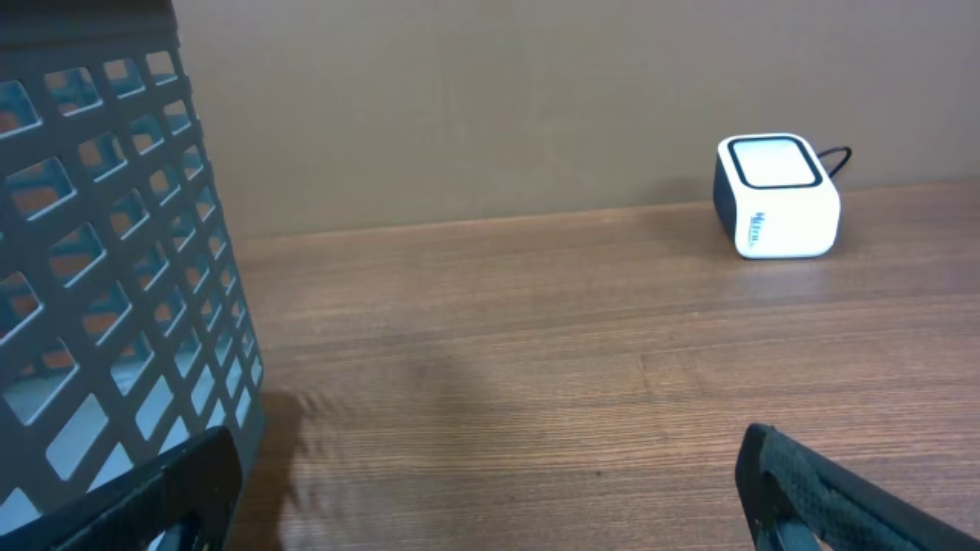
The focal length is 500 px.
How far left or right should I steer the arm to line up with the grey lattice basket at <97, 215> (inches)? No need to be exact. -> 5 inches to the left to line up with the grey lattice basket at <97, 215>.
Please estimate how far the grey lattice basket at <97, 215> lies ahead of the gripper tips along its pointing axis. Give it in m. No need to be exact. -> Roughly 0.09 meters ahead of the tips.
